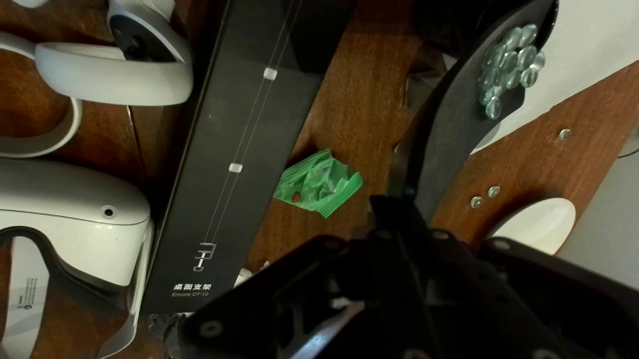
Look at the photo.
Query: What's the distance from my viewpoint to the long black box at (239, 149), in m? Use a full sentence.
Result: The depth of the long black box at (239, 149) is 0.304 m.
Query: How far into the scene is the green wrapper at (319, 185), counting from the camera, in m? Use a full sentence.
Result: The depth of the green wrapper at (319, 185) is 0.407 m.
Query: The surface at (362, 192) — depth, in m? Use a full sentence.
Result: From the lens, the surface at (362, 192) is about 0.475 m away.
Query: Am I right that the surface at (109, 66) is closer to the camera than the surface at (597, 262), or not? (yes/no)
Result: yes
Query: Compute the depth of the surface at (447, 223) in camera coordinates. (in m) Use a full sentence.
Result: The photo places the surface at (447, 223) at a depth of 0.579 m.
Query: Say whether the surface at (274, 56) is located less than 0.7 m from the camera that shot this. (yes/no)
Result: yes
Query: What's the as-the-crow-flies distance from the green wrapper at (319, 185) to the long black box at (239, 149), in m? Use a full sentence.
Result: The 3D distance between the green wrapper at (319, 185) and the long black box at (239, 149) comes to 0.126 m.
